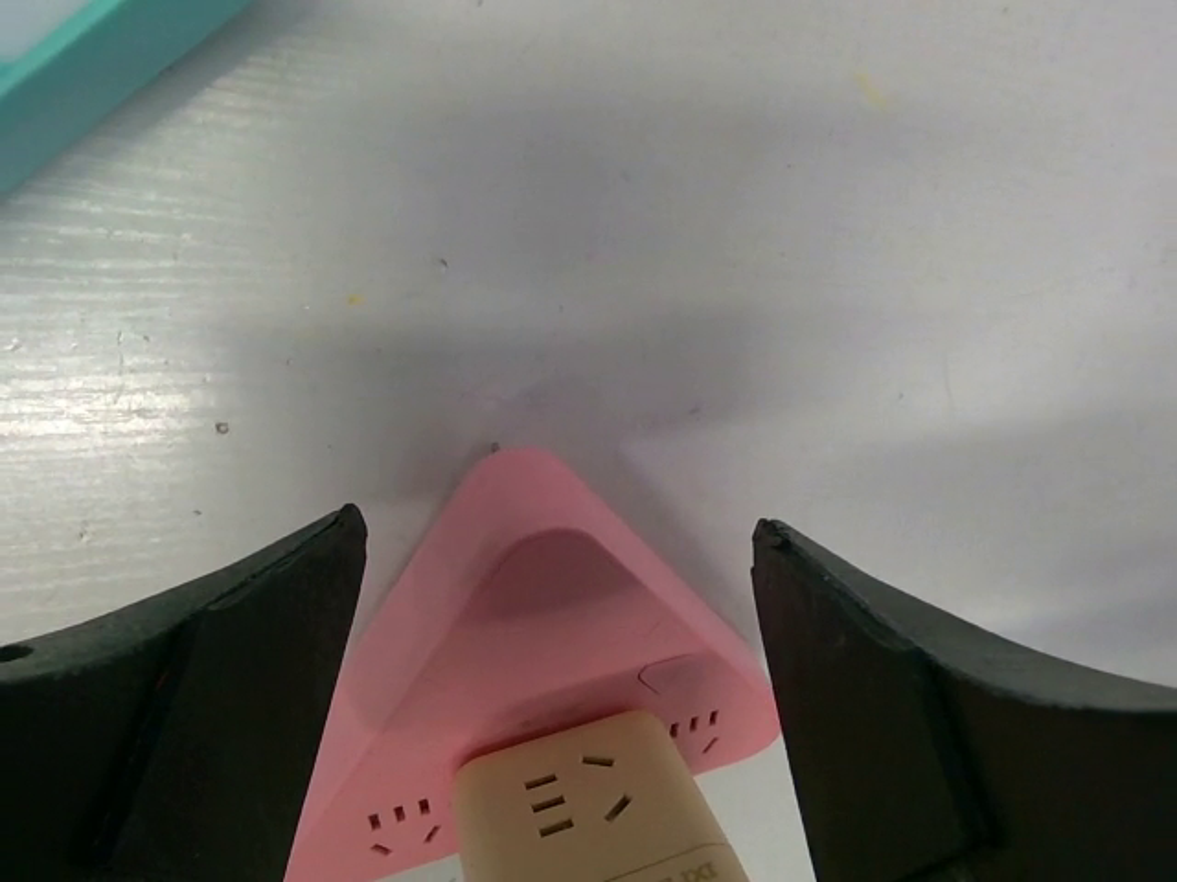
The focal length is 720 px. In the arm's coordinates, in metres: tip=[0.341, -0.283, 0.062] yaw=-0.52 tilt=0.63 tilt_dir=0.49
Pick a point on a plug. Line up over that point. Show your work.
Plug: at (598, 800)
Going straight down, the gripper lands at: (545, 514)
Offset right in the picture ≈ 0.006 m
Offset up in the picture ≈ -0.065 m
Picture right, in the arm's axes = (cos(yaw), sin(yaw)) = (cos(-0.52), sin(-0.52)) = (0.868, -0.497)
Picture up, in the arm's axes = (-sin(yaw), cos(yaw)) = (0.497, 0.868)
Move = offset right × picture right + offset up × picture up = 0.006 × (0.868, -0.497) + (-0.065) × (0.497, 0.868) = (-0.027, -0.059) m
Target = tip + move = (0.341, -0.283) + (-0.027, -0.059) = (0.314, -0.342) m
Length of the move = √((-0.027)² + (-0.059)²) = 0.065 m
Already lined up (within 0.02 m)? 0.065 ≥ 0.02, so no
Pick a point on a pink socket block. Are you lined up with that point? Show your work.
Pink socket block: at (534, 620)
Going straight down, the gripper lands at: (545, 514)
Offset right in the picture ≈ -0.003 m
Offset up in the picture ≈ -0.026 m
Picture right, in the arm's axes = (cos(yaw), sin(yaw)) = (cos(-0.52), sin(-0.52)) = (0.868, -0.497)
Picture up, in the arm's axes = (-sin(yaw), cos(yaw)) = (0.497, 0.868)
Move = offset right × picture right + offset up × picture up = -0.003 × (0.868, -0.497) + (-0.026) × (0.497, 0.868) = (-0.016, -0.021) m
Target = tip + move = (0.341, -0.283) + (-0.016, -0.021) = (0.325, -0.304) m
Length of the move = √((-0.016)² + (-0.021)²) = 0.026 m
Lined up (within 0.02 m)? 0.026 ≥ 0.02, so no
